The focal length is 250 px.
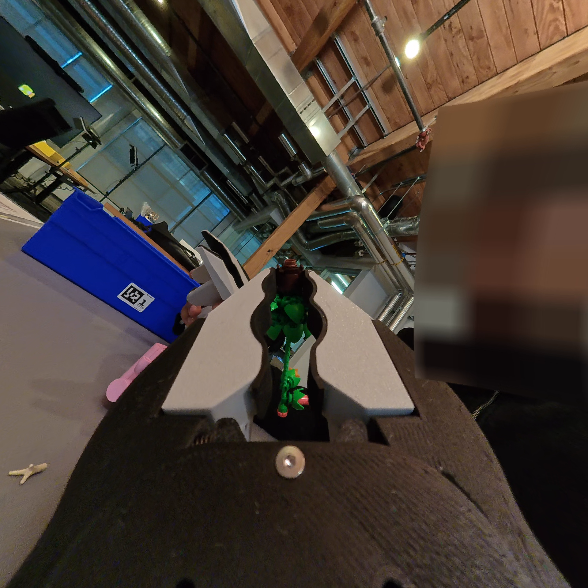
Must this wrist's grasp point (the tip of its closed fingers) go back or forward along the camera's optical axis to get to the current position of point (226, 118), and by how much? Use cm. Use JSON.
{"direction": "forward", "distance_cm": 413.2}

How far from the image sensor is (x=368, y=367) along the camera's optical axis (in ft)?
0.246

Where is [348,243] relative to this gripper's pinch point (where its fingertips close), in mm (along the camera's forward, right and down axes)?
(4151, 943, -870)

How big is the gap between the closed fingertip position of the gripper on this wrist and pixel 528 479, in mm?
294

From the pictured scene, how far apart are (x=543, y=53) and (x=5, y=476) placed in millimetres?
2933

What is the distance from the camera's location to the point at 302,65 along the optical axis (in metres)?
2.574

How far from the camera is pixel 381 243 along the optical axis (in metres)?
2.937

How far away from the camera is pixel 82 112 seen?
4.467 m

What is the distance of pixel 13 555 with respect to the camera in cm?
9.0

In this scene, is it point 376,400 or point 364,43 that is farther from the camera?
point 364,43

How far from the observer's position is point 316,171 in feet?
10.654

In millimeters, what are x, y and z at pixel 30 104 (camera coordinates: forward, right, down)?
(1367, -1462, -1048)

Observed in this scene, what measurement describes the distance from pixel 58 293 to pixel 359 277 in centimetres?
361.9

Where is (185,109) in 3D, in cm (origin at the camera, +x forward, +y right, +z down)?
(452.0, -199.5, -337.5)

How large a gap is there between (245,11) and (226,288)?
3.004 m

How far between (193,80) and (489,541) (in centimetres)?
545.5

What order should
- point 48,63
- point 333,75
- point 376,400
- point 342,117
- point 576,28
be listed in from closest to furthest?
point 376,400 < point 576,28 < point 333,75 < point 342,117 < point 48,63

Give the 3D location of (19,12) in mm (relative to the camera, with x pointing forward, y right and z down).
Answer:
(4816, -5354, -5503)

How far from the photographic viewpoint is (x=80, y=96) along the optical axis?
4429 mm

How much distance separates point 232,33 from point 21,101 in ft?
7.954

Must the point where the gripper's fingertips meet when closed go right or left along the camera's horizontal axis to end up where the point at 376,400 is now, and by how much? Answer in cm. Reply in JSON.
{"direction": "right", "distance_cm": 2.2}

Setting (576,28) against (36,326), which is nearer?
(36,326)

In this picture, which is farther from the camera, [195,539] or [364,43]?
[364,43]

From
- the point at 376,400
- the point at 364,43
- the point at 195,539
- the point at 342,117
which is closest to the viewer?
the point at 195,539

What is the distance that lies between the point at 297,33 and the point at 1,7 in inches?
248.03

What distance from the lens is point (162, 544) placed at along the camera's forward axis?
40 millimetres

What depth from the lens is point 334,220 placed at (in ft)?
10.708
